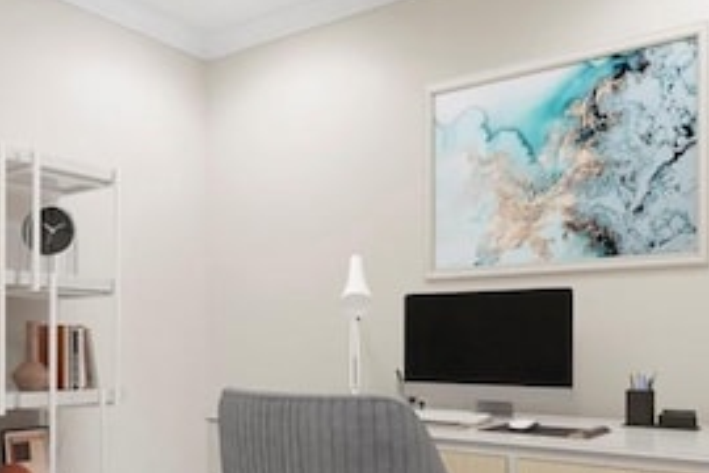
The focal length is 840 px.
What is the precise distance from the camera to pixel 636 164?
2925 millimetres

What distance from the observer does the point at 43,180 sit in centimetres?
299

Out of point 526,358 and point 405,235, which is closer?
point 526,358

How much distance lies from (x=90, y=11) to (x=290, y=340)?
5.28ft

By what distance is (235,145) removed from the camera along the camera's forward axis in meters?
3.92

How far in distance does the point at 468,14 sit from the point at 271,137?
0.98 m

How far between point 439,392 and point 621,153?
1.00 metres

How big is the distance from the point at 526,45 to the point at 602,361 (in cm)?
114

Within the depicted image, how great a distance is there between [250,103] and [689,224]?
193cm

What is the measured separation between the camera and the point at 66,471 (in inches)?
124

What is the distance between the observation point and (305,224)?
365cm

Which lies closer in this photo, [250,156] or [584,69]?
[584,69]

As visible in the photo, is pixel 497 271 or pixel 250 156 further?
pixel 250 156

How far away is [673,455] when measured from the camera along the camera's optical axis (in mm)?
2024

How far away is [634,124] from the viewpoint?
294 centimetres

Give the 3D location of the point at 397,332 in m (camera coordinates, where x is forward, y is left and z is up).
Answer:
(3.36, -0.16, -0.39)

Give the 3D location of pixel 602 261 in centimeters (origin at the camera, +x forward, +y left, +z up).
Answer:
(295, -80, -10)

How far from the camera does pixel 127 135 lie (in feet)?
11.8

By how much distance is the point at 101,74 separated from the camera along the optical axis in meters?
3.50

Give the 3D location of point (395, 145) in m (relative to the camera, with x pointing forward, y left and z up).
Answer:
(3.47, -0.14, 0.35)

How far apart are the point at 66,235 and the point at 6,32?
0.84 m
